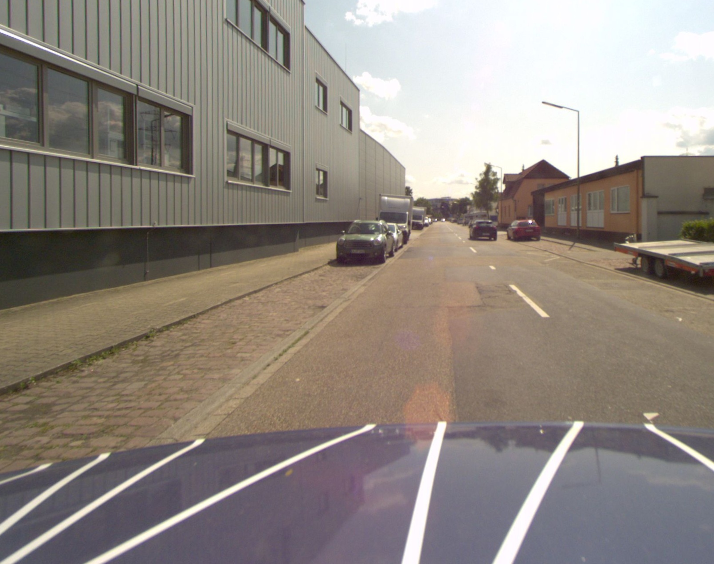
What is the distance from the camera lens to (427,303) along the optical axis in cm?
802

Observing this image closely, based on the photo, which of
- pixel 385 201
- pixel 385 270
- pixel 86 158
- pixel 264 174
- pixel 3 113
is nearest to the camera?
pixel 3 113

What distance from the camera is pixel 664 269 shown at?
915cm

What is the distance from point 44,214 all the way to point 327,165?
53.8ft

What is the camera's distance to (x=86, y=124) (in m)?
9.99

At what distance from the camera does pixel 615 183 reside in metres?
18.2

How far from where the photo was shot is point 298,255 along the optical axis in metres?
18.4

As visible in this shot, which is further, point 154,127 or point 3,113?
point 154,127

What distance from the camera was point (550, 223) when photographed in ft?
102

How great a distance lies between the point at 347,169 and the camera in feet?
86.8

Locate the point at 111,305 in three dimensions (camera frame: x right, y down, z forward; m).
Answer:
(-4.34, 0.35, 8.73)

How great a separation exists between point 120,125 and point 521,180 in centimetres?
4895

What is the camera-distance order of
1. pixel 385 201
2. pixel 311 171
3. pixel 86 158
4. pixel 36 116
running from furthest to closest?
1. pixel 385 201
2. pixel 311 171
3. pixel 86 158
4. pixel 36 116

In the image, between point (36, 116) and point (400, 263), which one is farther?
point (400, 263)

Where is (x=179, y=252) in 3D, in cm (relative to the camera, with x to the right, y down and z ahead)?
(-433, -85, 1150)

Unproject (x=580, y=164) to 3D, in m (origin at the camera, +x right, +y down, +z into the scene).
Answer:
(14.21, -7.30, 22.72)

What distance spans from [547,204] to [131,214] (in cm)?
3066

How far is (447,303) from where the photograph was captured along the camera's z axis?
9.05 metres

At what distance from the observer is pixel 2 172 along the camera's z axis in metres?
7.36

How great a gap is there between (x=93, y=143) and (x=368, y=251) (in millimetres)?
7989

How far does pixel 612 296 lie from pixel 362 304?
250 inches

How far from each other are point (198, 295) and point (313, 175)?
13030mm

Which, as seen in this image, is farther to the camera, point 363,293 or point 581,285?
point 581,285
